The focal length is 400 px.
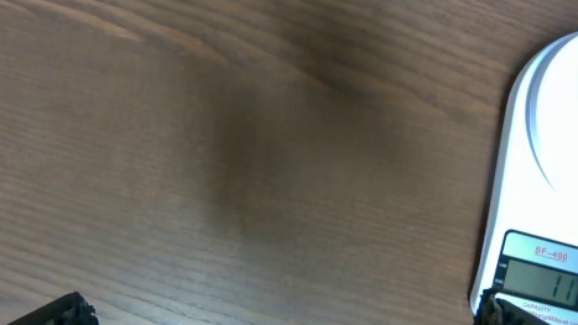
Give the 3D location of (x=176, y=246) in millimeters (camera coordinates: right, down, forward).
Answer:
(-72, 54, 255)

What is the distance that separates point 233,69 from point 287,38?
4.5 centimetres

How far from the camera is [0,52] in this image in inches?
10.59

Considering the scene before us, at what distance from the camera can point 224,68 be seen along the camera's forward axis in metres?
0.282

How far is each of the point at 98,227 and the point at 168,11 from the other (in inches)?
6.14

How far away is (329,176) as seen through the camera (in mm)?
274

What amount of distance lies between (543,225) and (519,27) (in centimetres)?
15.4

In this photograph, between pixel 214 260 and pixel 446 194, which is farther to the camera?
pixel 446 194

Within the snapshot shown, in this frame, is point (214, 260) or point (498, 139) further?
point (498, 139)

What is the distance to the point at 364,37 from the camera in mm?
297

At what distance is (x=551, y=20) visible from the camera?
0.315 metres

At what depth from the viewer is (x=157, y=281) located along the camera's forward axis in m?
0.250

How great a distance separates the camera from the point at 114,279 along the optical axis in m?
0.248

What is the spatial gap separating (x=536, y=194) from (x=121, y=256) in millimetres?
269

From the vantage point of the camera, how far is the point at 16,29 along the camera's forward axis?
0.273 metres

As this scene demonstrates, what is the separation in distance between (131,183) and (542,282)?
273 mm

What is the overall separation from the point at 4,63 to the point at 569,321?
40.9 centimetres

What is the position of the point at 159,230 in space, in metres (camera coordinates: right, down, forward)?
(-0.084, 0.044, 0.256)

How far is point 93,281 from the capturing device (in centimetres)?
24.6

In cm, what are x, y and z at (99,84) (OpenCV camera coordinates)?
(-12.7, -5.2, 27.1)
